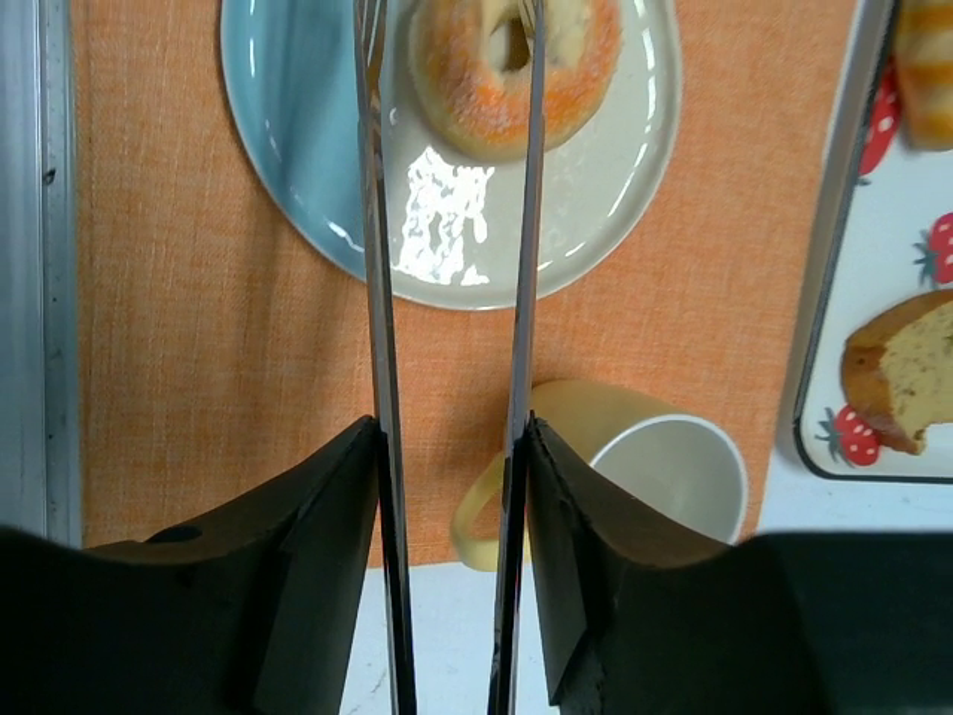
Relative to where the yellow mug at [655, 462] is in the frame, is the doughnut at [454, 75] up or down?

Up.

From the wrist camera's view, toward which side should the yellow mug at [655, 462] be moved to get in line with the gripper?

Left.

With the yellow mug at [655, 462] as reference, answer right or left: where is the doughnut at [454, 75] in the image?

Left.

Determine whether a 75 mm forward translation of the gripper leaves the fingertips short of the point level with the doughnut at [454, 75]. (Y/N)

Y.

